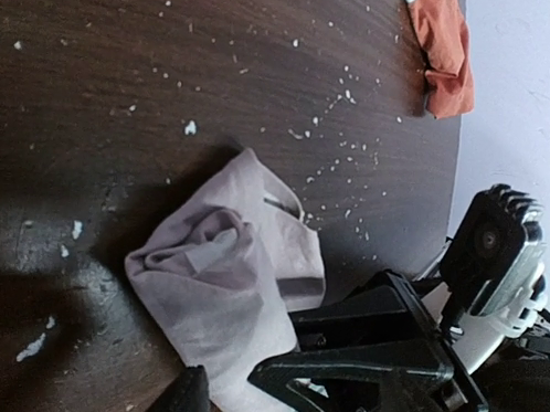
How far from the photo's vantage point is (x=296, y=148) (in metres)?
0.177

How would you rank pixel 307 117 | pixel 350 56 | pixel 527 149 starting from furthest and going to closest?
1. pixel 527 149
2. pixel 350 56
3. pixel 307 117

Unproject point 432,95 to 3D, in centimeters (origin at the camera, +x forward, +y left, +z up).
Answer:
(34.3, -16.0, 11.2)

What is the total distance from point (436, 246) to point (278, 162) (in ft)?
1.544

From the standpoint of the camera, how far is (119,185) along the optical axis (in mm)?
104

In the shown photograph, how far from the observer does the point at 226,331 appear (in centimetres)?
11.7

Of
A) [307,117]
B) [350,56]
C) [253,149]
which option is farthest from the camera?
[350,56]

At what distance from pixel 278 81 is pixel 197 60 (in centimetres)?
4.8

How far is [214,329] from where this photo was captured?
0.115 m

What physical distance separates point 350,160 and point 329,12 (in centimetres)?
9.1

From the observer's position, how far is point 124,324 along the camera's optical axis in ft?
0.365

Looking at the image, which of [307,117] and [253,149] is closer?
[253,149]

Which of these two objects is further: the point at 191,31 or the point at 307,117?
the point at 307,117

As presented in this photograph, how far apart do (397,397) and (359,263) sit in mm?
193

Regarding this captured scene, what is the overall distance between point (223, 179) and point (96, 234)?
0.153 ft

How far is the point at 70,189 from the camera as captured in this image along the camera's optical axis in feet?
0.297

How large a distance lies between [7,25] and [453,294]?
0.611ft

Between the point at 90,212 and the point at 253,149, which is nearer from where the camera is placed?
the point at 90,212

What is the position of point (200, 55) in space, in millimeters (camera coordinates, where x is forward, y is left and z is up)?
(118, 26, 51)

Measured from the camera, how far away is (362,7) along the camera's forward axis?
21.0 cm

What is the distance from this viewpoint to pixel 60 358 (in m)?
0.092

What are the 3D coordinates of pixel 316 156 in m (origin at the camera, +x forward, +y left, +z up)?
(0.193, -0.022, 0.026)

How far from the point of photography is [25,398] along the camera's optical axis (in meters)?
0.083
